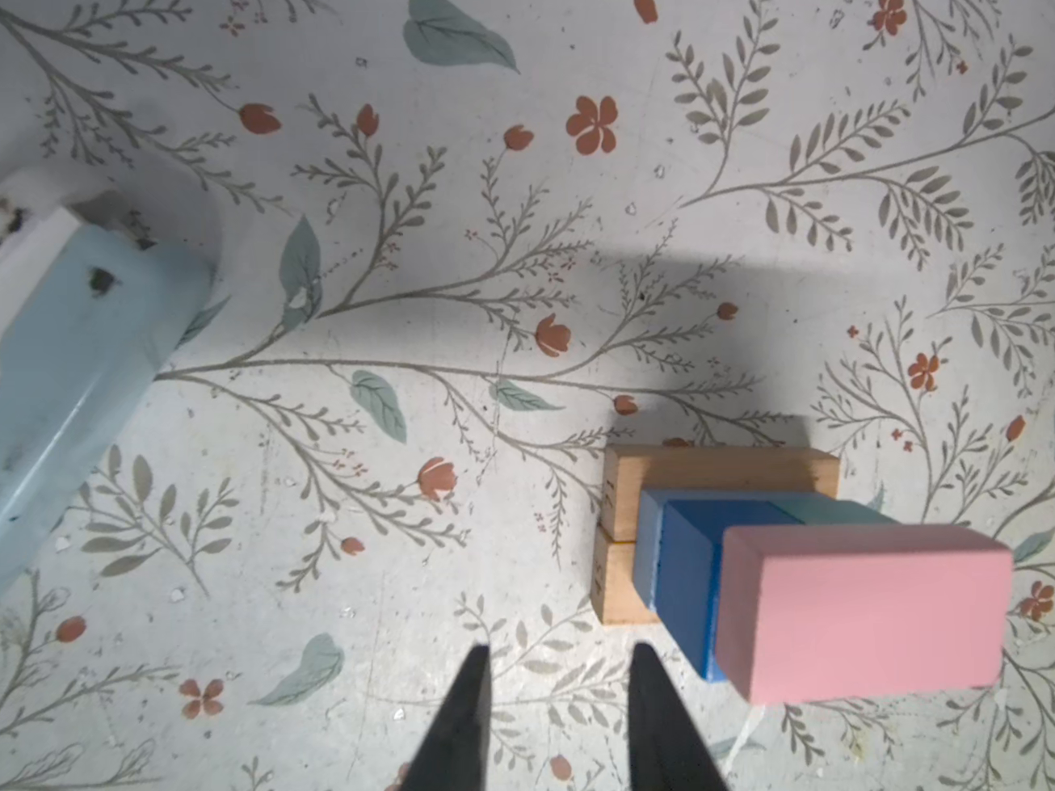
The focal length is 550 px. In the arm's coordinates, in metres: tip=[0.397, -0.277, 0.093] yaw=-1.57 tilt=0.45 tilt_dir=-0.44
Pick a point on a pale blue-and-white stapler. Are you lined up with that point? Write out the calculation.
Pale blue-and-white stapler: at (10, 419)
Where the gripper would land: (502, 524)
Gap right in the image ≈ -0.109 m
Gap up in the image ≈ 0.039 m
Image right, in the arm's axes = (cos(yaw), sin(yaw)) = (cos(-1.57), sin(-1.57)) = (0.001, -1.000)
Image up, in the arm's axes = (-sin(yaw), cos(yaw)) = (1.000, 0.001)
Move = gap right · image right + gap up · image up = -0.109 · (0.001, -1.000) + 0.039 · (1.000, 0.001) = (0.039, 0.109) m
New position = tip + move = (0.397, -0.277) + (0.039, 0.109) = (0.436, -0.168) m
Length of the move = √(0.039² + 0.109²) = 0.116 m
Lined up (within 0.02 m)? 0.116 ≥ 0.02, so no
